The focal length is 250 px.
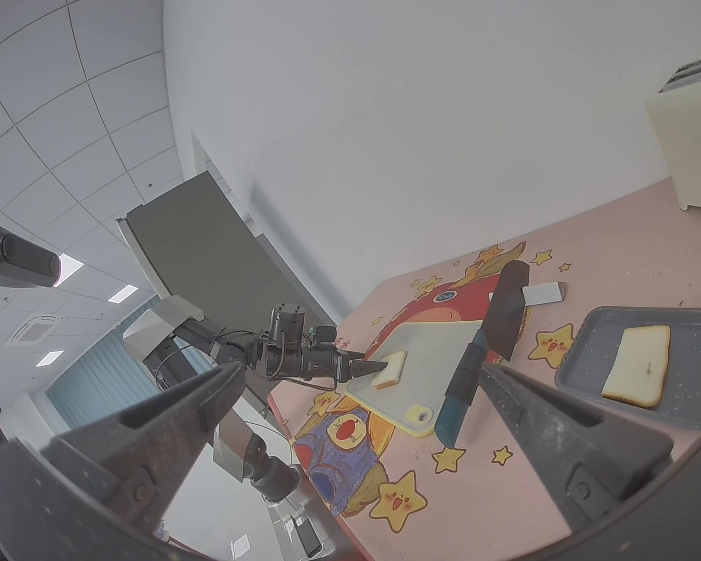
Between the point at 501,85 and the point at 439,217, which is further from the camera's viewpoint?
the point at 439,217

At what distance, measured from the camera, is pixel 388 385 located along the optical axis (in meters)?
0.398

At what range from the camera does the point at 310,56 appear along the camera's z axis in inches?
20.38

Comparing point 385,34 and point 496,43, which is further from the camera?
point 385,34

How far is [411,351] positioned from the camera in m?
0.442

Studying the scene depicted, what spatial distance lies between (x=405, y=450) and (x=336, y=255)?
0.906 meters

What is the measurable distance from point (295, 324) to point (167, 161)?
9.230ft

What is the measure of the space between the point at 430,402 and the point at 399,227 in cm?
52.8

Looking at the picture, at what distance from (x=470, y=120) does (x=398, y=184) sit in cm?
26.1

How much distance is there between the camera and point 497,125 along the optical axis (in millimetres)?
361

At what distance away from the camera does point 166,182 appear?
2331 millimetres

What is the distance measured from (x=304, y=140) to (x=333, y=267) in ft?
1.958

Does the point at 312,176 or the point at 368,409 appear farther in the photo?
the point at 312,176

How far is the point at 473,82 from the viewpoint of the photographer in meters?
0.335

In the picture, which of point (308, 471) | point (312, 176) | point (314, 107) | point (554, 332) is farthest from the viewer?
point (312, 176)

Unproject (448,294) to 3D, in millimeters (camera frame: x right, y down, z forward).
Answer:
(209, 34, 514)

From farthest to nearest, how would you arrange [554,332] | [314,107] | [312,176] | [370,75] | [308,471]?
[312,176]
[314,107]
[370,75]
[308,471]
[554,332]

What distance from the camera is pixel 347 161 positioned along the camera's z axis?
2.300 ft

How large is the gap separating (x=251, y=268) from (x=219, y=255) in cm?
15.5

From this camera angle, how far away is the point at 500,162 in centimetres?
40.4

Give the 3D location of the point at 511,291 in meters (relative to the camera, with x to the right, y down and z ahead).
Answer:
(0.214, 0.020, 0.299)

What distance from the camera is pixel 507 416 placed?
0.078 meters

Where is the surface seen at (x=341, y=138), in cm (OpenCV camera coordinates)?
(-3.0, -41.1, 65.4)
